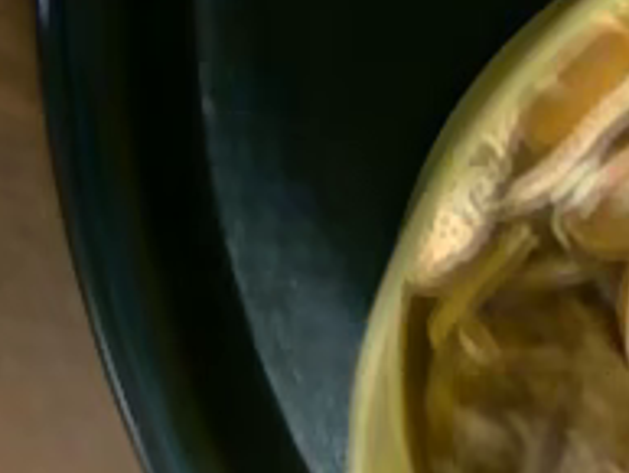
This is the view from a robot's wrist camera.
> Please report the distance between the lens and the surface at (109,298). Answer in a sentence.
The depth of the surface at (109,298) is 12.8 centimetres.
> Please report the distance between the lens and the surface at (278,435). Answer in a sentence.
The depth of the surface at (278,435) is 15.4 centimetres.
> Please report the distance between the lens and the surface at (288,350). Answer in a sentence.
The depth of the surface at (288,350) is 15.2 centimetres.
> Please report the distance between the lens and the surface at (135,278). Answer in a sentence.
The depth of the surface at (135,278) is 12.9 centimetres.
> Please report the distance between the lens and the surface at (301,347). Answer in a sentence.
The depth of the surface at (301,347) is 15.2 centimetres.
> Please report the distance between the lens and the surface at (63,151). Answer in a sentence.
The depth of the surface at (63,151) is 12.3 centimetres.
